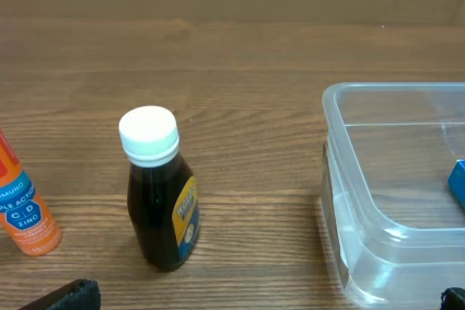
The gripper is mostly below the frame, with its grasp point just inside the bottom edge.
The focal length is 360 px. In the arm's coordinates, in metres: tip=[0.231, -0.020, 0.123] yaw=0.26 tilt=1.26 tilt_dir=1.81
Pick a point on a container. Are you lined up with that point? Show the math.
Container: at (411, 249)
Spot straight below the gripper: below the picture
Offset right in the picture: about 0.076 m
Offset up in the picture: about 0.056 m
Picture right, in the arm's axes = (cos(yaw), sin(yaw)) = (cos(0.26), sin(0.26)) = (0.966, 0.257)
Picture up, in the arm's axes = (-sin(yaw), cos(yaw)) = (-0.257, 0.966)
Move = offset right * picture right + offset up * picture up = 0.076 * (0.966, 0.257) + 0.056 * (-0.257, 0.966) = (0.059, 0.074) m
Goal = tip + move = (0.231, -0.020) + (0.059, 0.074) = (0.290, 0.054) m
Distance to move = sqrt(0.059^2 + 0.074^2) = 0.095 m
Lined up (within 0.02 m)? 0.095 >= 0.02, so no
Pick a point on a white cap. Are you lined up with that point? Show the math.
White cap: at (147, 124)
Spot straight below the gripper: below the picture
Offset right in the picture: about -0.061 m
Offset up in the picture: about 0.106 m
Picture right, in the arm's axes = (cos(yaw), sin(yaw)) = (cos(0.26), sin(0.26)) = (0.966, 0.257)
Picture up, in the arm's axes = (-sin(yaw), cos(yaw)) = (-0.257, 0.966)
Move = offset right * picture right + offset up * picture up = -0.061 * (0.966, 0.257) + 0.106 * (-0.257, 0.966) = (-0.086, 0.087) m
Goal = tip + move = (0.231, -0.020) + (-0.086, 0.087) = (0.145, 0.067) m
Distance to move = sqrt((-0.086)^2 + 0.087^2) = 0.122 m
Lined up (within 0.02 m)? 0.122 >= 0.02, so no
